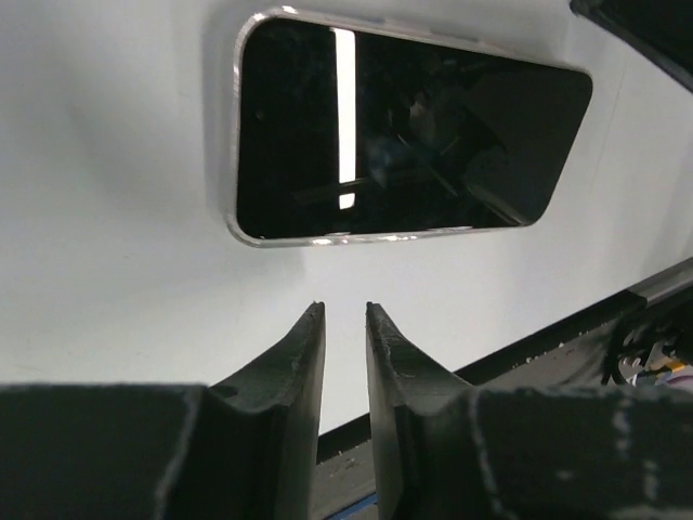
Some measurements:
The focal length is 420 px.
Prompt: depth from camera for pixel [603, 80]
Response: I'd estimate 8.0 inches.

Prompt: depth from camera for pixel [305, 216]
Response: I'd estimate 5.9 inches.

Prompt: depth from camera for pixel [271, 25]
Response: I'd estimate 4.6 inches.

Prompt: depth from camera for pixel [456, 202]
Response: I'd estimate 7.0 inches.

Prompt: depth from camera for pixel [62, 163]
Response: I'd estimate 4.7 inches.

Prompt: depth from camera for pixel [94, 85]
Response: I'd estimate 4.5 inches.

